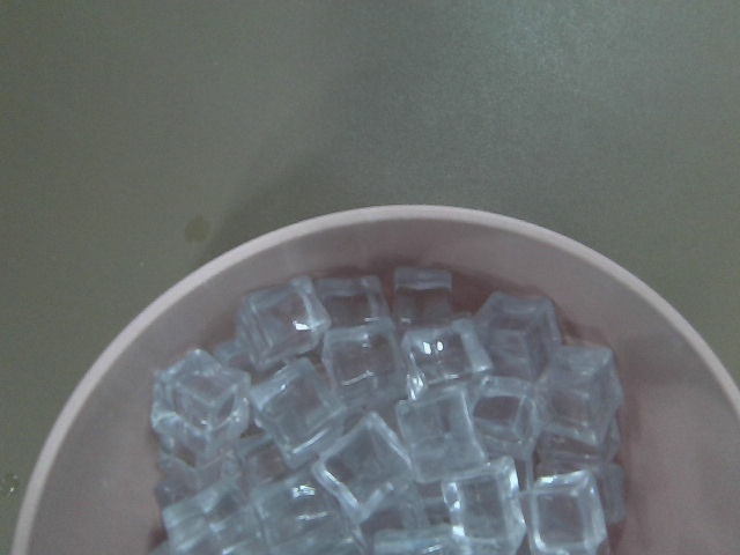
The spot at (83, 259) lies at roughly 22.8 centimeters from the camera.
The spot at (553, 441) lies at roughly 17.8 centimeters from the camera.
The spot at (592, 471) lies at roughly 18.1 centimeters from the camera.
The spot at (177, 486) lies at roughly 17.4 centimeters from the camera.
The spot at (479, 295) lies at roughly 18.5 centimeters from the camera.
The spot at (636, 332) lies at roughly 15.4 centimeters from the camera.
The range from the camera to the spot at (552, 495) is 17.9 centimeters.
